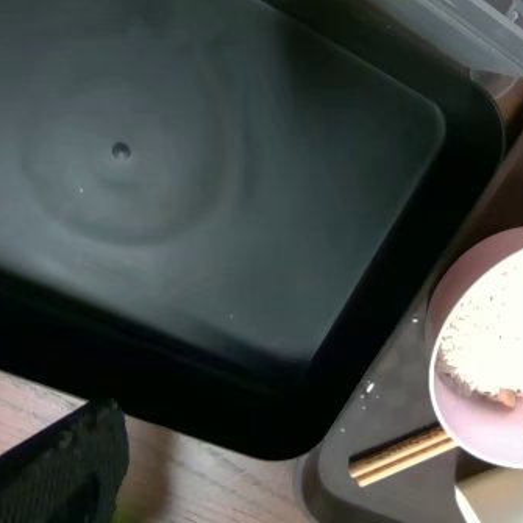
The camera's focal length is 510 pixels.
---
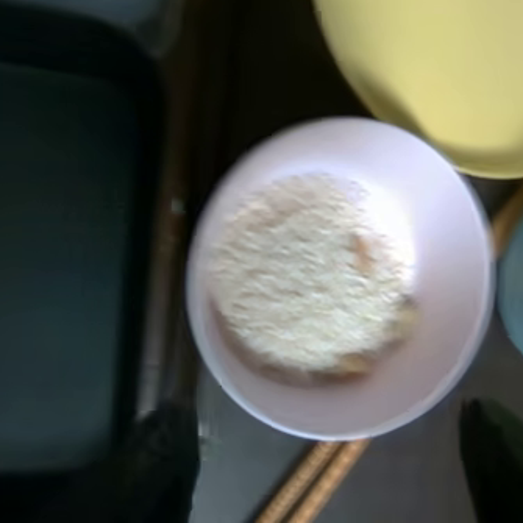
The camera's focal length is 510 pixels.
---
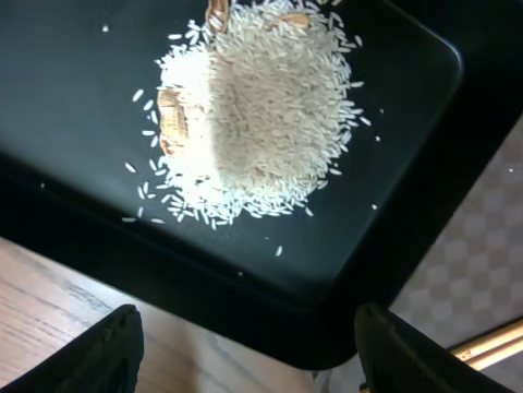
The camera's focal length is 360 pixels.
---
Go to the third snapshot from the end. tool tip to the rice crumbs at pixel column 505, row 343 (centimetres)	18.6
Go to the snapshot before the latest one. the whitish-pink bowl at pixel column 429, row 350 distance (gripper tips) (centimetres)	13.0
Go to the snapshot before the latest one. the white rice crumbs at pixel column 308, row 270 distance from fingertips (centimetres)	12.4
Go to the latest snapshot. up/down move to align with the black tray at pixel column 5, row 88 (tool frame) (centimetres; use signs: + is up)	4.4
